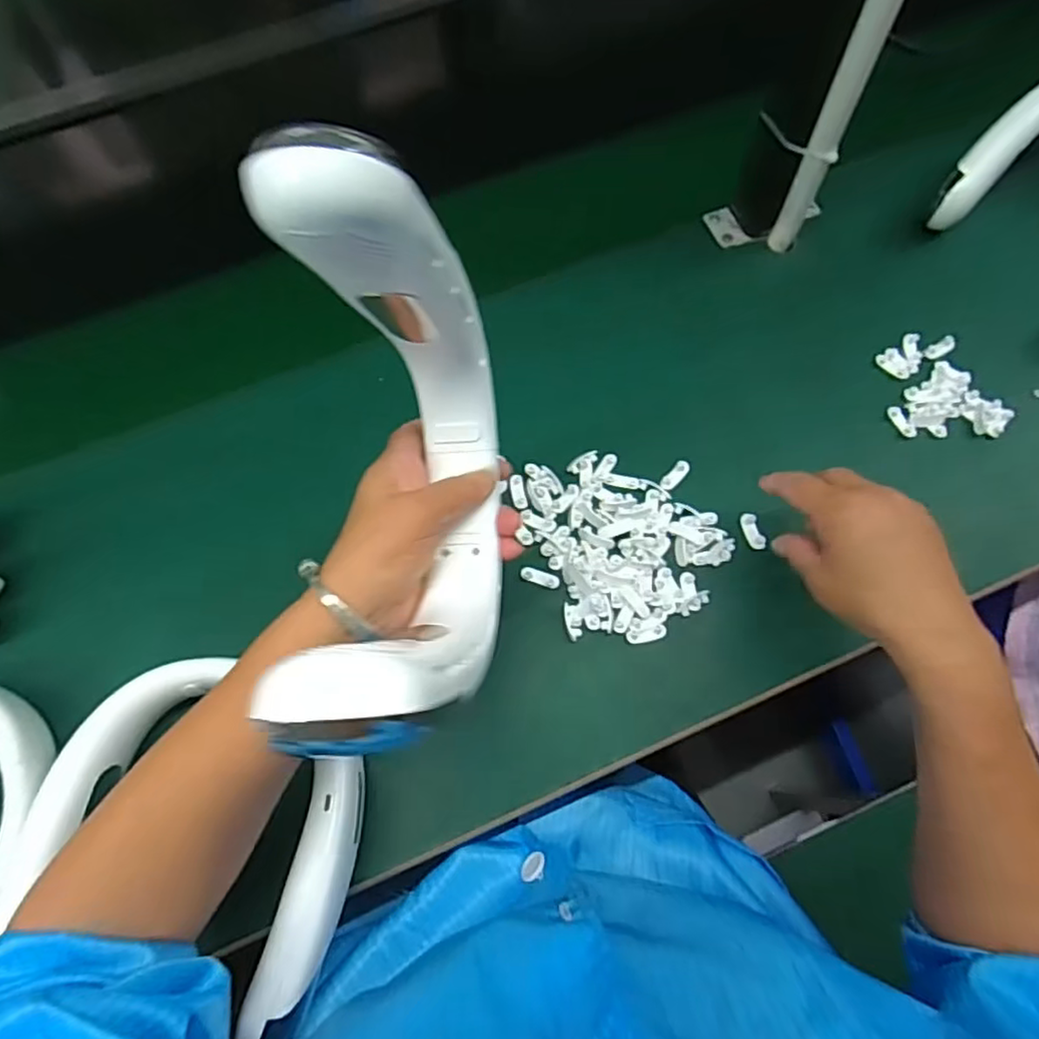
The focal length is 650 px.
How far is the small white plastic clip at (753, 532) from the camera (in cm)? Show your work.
Edges: (743, 513), (761, 550)
Physical size ≈ 3.0 cm
Size in the image = sqrt((761 - 743)^2 + (550 - 513)^2) = 41 px
Depth = focal length * physical size / size in the image = 650 * 3.0 / 41 = 47.6 cm
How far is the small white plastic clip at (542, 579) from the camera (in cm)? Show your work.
Edges: (520, 571), (560, 584)
Physical size ≈ 3.0 cm
Size in the image = sqrt((560 - 520)^2 + (584 - 571)^2) = 42 px
Depth = focal length * physical size / size in the image = 650 * 3.0 / 42 = 46.4 cm
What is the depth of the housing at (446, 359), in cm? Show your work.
Edges: (359, 133), (371, 755)
Physical size ≈ 25.2 cm
Size in the image = sqrt((371 - 359)^2 + (755 - 133)^2) = 622 px
Depth = focal length * physical size / size in the image = 650 * 25.2 / 622 = 26.3 cm
